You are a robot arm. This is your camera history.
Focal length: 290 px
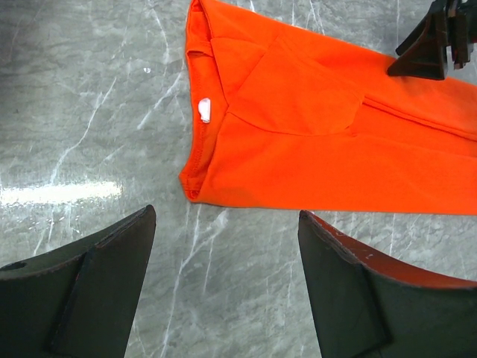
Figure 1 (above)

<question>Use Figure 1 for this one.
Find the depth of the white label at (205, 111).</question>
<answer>32.3cm</answer>
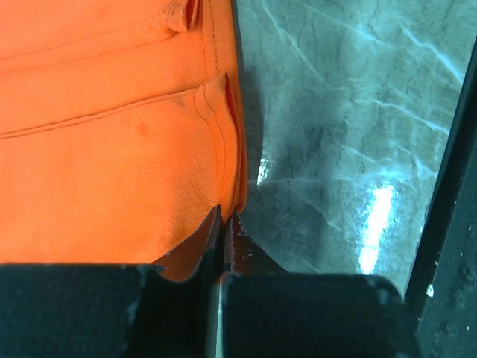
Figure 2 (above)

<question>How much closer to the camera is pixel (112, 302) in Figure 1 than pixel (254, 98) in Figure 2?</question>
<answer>4.2cm</answer>
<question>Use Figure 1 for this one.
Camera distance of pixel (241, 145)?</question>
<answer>32.4cm</answer>
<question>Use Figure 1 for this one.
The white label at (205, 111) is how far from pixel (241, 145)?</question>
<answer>5.5cm</answer>
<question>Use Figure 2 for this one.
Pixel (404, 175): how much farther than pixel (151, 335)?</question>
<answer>8.8cm</answer>
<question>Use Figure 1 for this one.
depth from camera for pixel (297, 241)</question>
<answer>35.5cm</answer>
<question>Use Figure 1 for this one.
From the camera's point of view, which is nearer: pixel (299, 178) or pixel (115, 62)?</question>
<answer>pixel (115, 62)</answer>
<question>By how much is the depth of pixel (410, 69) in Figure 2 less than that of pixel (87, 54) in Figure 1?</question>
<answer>17.0cm</answer>
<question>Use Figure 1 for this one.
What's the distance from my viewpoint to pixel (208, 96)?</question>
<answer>32.8cm</answer>
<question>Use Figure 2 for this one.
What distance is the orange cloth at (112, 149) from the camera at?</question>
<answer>16.1cm</answer>
